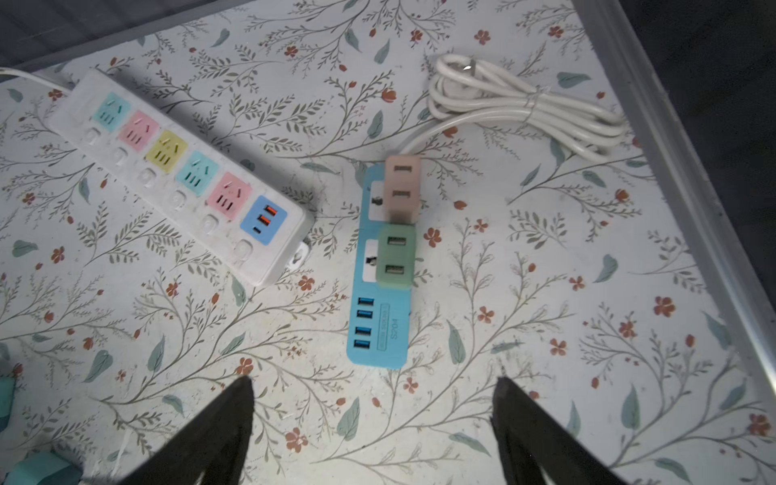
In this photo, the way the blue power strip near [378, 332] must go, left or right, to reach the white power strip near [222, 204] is left.
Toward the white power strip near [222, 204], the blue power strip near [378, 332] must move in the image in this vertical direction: up.
